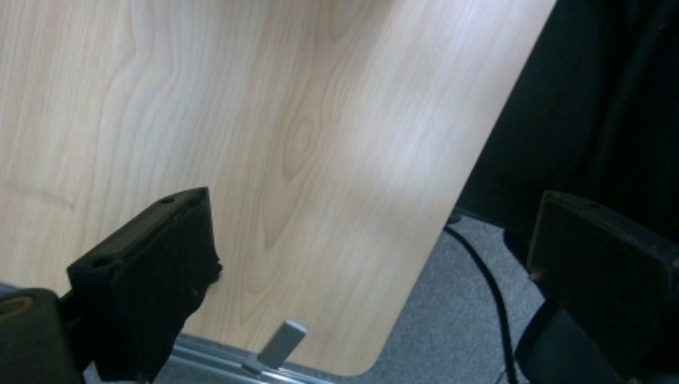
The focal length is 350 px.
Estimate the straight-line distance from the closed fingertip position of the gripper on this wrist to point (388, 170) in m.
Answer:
0.144

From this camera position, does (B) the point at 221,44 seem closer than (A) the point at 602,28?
Yes

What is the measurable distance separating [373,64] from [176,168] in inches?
6.08

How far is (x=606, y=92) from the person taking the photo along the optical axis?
12.02 inches

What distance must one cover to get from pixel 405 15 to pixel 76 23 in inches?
8.20

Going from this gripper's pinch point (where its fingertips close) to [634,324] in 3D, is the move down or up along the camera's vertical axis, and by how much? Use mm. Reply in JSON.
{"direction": "down", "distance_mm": 19}

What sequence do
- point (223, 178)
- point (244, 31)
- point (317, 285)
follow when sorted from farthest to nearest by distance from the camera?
point (317, 285) → point (223, 178) → point (244, 31)

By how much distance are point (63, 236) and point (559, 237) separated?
0.312m

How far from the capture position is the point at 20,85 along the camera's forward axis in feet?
0.737

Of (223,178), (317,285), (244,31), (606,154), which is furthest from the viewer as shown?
(606,154)

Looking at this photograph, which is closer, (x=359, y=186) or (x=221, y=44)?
(x=221, y=44)

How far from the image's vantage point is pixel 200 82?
228 millimetres

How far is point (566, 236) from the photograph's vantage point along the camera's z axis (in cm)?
8.2

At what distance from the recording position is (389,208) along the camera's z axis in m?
0.261

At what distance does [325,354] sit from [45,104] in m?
0.278

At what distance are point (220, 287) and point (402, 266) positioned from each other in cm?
14.5

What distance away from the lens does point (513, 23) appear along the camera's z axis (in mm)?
227

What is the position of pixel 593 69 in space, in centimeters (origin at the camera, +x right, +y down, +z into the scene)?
(22.4, -10.7, 30.1)

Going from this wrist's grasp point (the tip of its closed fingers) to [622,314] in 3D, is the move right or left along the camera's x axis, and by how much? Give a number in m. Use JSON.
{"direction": "right", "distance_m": 0.047}

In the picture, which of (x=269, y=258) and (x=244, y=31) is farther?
(x=269, y=258)

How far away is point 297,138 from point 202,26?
3.62 inches

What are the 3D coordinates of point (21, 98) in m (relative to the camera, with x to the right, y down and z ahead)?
(-0.208, -0.061, 0.227)

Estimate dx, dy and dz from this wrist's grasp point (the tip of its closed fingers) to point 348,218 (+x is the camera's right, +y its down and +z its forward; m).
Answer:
(-0.003, 0.014, 0.149)

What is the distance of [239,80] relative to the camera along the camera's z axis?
229 mm

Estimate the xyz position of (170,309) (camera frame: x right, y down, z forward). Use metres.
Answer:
(-0.036, 0.026, 0.075)

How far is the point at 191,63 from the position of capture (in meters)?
0.225

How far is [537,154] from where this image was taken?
0.328 meters
